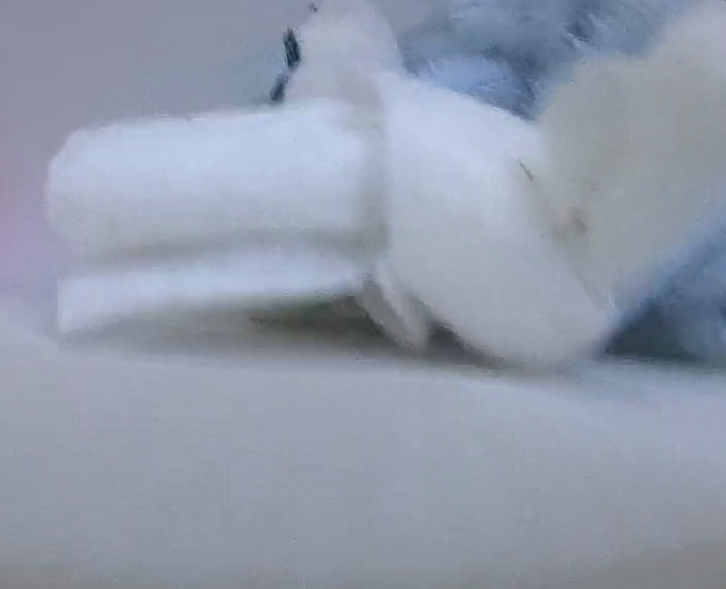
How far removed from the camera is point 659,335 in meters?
0.080

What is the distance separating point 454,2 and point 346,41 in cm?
2.4

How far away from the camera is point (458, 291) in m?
0.063

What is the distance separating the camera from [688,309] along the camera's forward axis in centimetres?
7.7

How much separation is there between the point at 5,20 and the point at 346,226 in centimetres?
12.9

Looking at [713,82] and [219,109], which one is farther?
[219,109]

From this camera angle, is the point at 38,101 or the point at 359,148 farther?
the point at 38,101

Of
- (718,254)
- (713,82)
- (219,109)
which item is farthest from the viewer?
(219,109)

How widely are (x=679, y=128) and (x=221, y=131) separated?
0.155 feet

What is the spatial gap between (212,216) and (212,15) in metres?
0.088

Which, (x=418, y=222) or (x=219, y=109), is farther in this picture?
(x=219, y=109)

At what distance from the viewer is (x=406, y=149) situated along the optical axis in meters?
0.062

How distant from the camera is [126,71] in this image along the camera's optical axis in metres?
0.128

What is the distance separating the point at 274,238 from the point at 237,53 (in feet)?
0.266

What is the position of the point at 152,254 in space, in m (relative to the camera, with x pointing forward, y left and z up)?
(0.063, 0.022, 0.004)

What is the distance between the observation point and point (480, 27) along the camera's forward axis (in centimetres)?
10.2

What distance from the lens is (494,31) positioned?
4.00 inches

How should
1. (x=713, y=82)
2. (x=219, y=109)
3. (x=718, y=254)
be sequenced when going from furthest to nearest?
(x=219, y=109) > (x=718, y=254) > (x=713, y=82)

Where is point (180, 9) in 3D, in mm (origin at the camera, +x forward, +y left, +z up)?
(129, 40, 66)

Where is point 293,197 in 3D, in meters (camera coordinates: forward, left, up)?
(0.062, 0.007, 0.010)

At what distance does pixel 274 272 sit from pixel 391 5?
8.9 cm

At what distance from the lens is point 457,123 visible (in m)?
0.064

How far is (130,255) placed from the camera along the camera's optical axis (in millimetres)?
63
